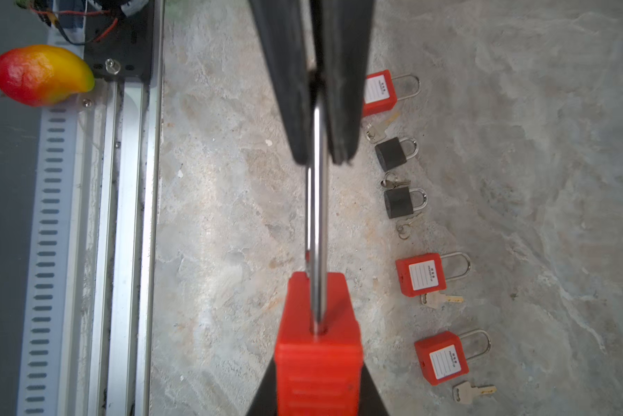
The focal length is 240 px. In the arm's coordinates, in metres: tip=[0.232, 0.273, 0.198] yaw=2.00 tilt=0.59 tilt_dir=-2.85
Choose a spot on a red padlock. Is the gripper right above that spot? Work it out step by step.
Red padlock: at (421, 269)
Where the gripper would land: (307, 356)
Offset right in the image ≈ 0.144 m
Offset up in the image ≈ 0.019 m
Image right, in the arm's axes = (cos(yaw), sin(yaw)) = (cos(2.00), sin(2.00)) = (-0.416, 0.909)
Image up, in the arm's axes = (-sin(yaw), cos(yaw)) = (-0.909, -0.416)
Move = offset right × image right + offset up × image up = 0.144 × (-0.416, 0.909) + 0.019 × (-0.909, -0.416) = (-0.077, 0.123) m
Target = tip + move = (0.232, 0.273) + (-0.077, 0.123) = (0.155, 0.396) m
Length of the move = √((-0.077)² + 0.123²) = 0.145 m
Lined up (within 0.02 m)? 0.145 ≥ 0.02, so no
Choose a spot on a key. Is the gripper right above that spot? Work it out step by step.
Key: at (435, 298)
Where the gripper would land: (307, 356)
Offset right in the image ≈ 0.171 m
Offset up in the image ≈ -0.014 m, after correcting for the viewing angle (in raw pixels, the point is above the landing spot)
Image right, in the arm's axes = (cos(yaw), sin(yaw)) = (cos(2.00), sin(2.00)) = (-0.416, 0.909)
Image up, in the arm's axes = (-sin(yaw), cos(yaw)) = (-0.909, -0.416)
Move = offset right × image right + offset up × image up = 0.171 × (-0.416, 0.909) + (-0.014) × (-0.909, -0.416) = (-0.058, 0.161) m
Target = tip + move = (0.232, 0.273) + (-0.058, 0.161) = (0.174, 0.434) m
Length of the move = √((-0.058)² + 0.161²) = 0.171 m
Lined up (within 0.02 m)? 0.171 ≥ 0.02, so no
